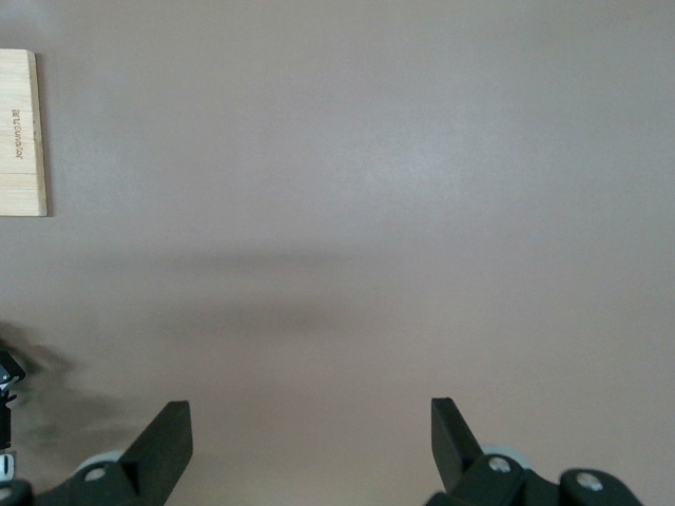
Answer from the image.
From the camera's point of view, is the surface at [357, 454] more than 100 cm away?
no
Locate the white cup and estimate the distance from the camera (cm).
The camera can't see the white cup from here.
